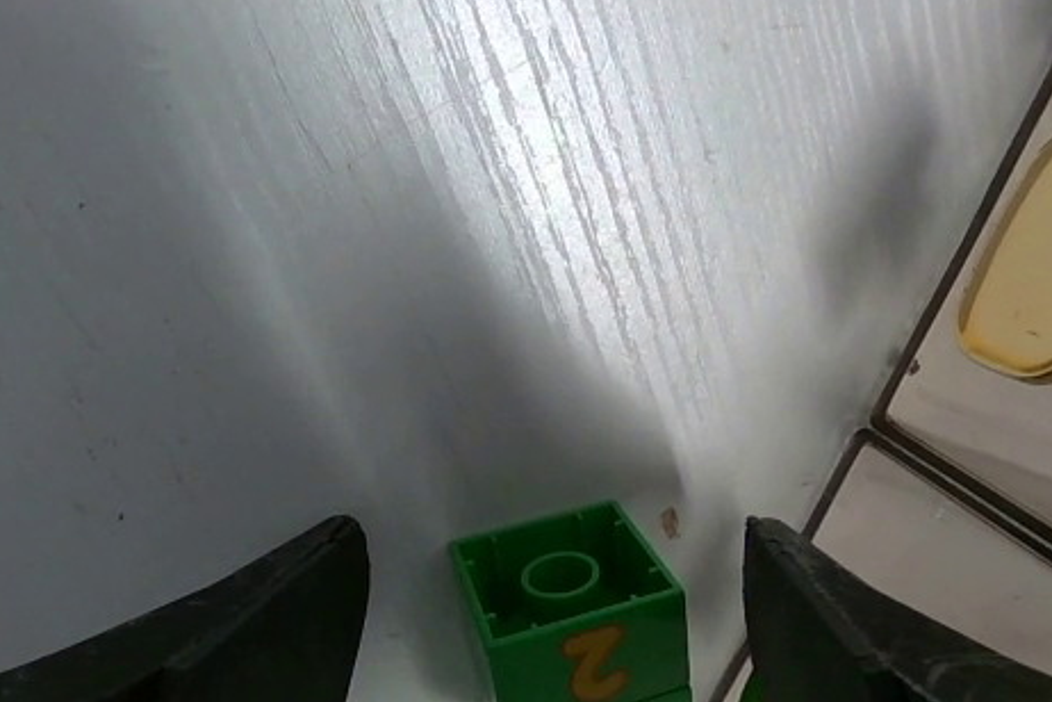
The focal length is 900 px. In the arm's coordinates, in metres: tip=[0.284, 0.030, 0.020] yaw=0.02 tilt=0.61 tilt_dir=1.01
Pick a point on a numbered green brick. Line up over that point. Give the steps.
Numbered green brick: pixel (577, 605)
Going straight down, the gripper lands at: (549, 537)
Error right in the image ≈ -0.002 m
Error up in the image ≈ -0.002 m
Image right, in the arm's axes = (cos(yaw), sin(yaw)) = (cos(0.02), sin(0.02)) = (1.000, 0.020)
Image up, in the arm's axes = (-sin(yaw), cos(yaw)) = (-0.020, 1.000)
Move = error right * image right + error up * image up = -0.002 * (1.000, 0.020) + (-0.002) * (-0.020, 1.000) = (-0.002, -0.002) m
New position = tip + move = (0.284, 0.030) + (-0.002, -0.002) = (0.282, 0.028) m
Distance to move = sqrt((-0.002)^2 + (-0.002)^2) = 0.003 m
Lined up to begin with (within 0.02 m)? 0.003 < 0.02, so yes
